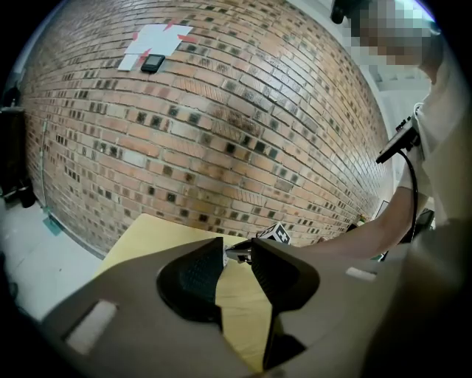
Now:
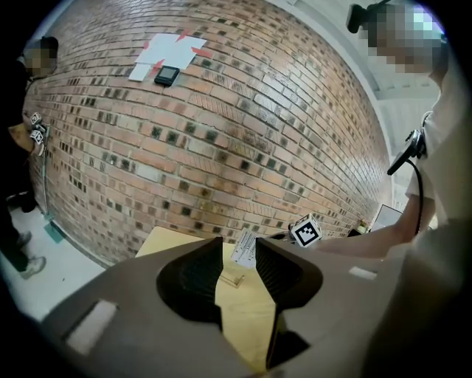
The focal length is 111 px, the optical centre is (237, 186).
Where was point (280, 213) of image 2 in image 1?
[272, 202]
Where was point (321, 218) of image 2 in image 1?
[318, 209]
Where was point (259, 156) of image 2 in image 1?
[247, 139]
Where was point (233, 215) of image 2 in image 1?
[219, 202]
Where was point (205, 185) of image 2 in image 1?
[189, 170]
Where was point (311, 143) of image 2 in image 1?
[305, 127]
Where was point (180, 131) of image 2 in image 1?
[163, 114]
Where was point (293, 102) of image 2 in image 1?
[284, 83]
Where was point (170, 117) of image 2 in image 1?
[154, 102]
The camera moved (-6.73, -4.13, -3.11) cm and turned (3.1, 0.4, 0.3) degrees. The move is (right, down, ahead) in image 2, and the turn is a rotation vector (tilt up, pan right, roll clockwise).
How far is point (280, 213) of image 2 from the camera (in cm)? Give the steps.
Same point in image 1: (272, 202)
Lens distortion: small
With the camera's turn undone = (272, 202) rotated by (-3.1, -0.4, -0.3) degrees = (272, 208)
Parallax in x = 272 - 280 = -8 px, too small to triangulate
Depth ≈ 62.4 cm
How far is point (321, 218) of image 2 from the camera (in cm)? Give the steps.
Same point in image 1: (318, 209)
Lens distortion: too large to triangulate
Depth ≈ 74.3 cm
